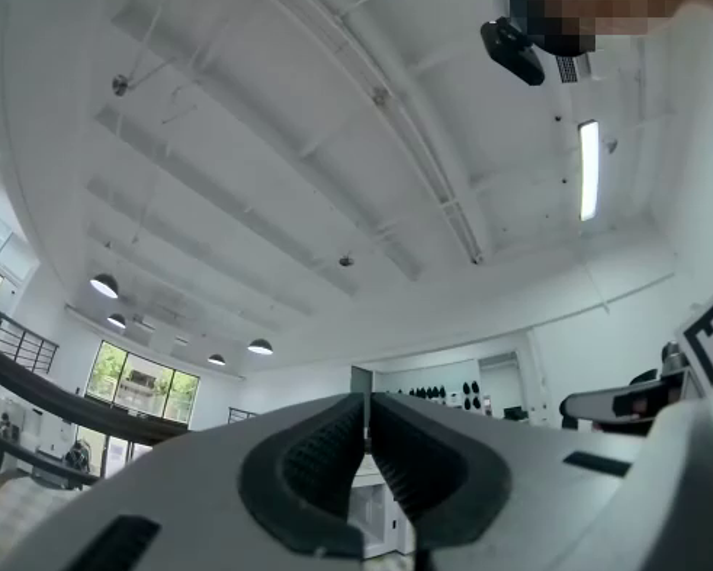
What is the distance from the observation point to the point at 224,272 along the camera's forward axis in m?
4.03

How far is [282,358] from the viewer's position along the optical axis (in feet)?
18.61

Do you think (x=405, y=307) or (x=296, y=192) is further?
(x=405, y=307)

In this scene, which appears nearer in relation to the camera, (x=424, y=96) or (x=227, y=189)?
(x=424, y=96)

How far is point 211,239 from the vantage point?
138.62 inches

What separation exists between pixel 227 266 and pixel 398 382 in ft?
15.98

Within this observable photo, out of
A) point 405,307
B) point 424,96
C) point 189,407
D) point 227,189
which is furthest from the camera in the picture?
point 189,407

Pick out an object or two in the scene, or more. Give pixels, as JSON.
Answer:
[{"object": "microwave", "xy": [378, 519]}]

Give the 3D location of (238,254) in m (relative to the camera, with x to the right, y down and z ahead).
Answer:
(-2.234, -0.574, 3.856)

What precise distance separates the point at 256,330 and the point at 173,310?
98.58 inches

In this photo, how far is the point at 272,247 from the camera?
3.65 meters

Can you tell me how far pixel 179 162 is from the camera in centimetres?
228.7

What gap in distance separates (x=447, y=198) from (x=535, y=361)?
11.386 feet

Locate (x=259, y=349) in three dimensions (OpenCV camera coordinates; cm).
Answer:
(-194.7, 128.2, 409.6)

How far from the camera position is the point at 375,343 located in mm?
4078

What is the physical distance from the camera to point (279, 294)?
4.85 metres

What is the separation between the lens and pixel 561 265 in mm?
2484

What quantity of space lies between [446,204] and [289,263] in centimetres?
291.1
